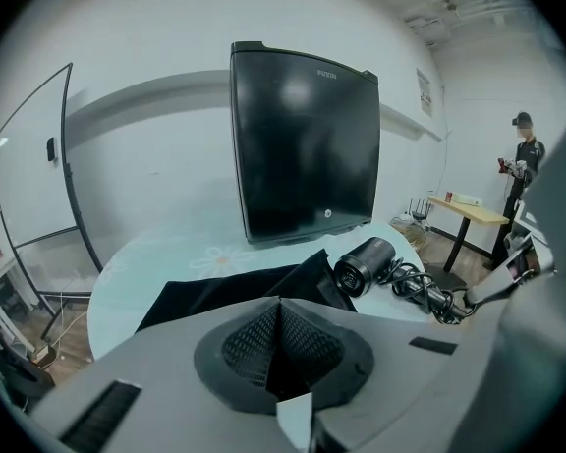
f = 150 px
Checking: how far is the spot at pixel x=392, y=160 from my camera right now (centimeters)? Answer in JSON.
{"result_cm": 121}
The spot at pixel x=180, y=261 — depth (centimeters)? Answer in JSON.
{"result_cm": 32}
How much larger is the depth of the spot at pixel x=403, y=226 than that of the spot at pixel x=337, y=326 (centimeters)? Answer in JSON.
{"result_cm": 136}
